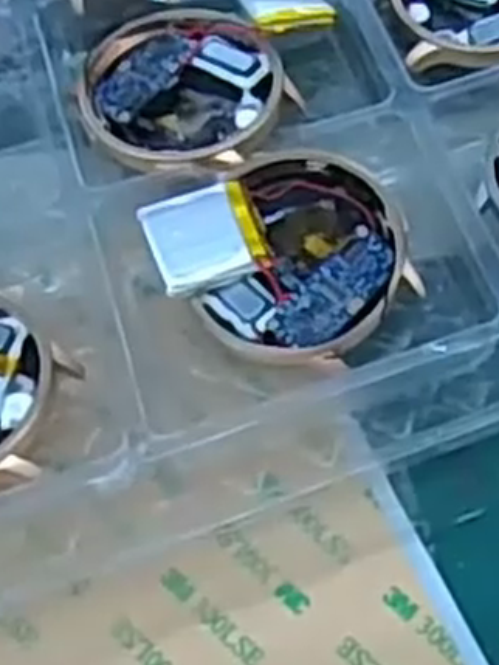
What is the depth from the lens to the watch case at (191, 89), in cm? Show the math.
Edge pixels: (78, 101), (304, 101)
Actual size across the line of sight: about 5.0 cm
Size in the image = 304 - 78 = 226 px
Focal length: about 1190 px
Depth = focal length * actual size / size in the image = 1190 * 5.0 / 226 = 26.3 cm
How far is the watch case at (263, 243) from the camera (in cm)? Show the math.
Edge pixels: (170, 296), (391, 202)
Actual size across the line of sight: about 4.7 cm
Size in the image = sqrt((391 - 170)^2 + (296 - 202)^2) = 240 px
Depth = focal length * actual size / size in the image = 1190 * 4.7 / 240 = 23.3 cm
